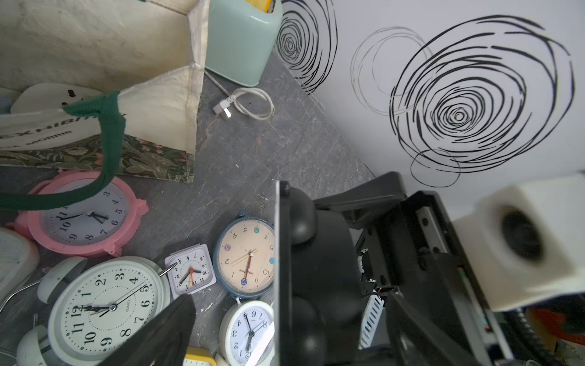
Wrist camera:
left/right shift for the cream canvas bag seen at [94, 57]: Left by 25.0 cm
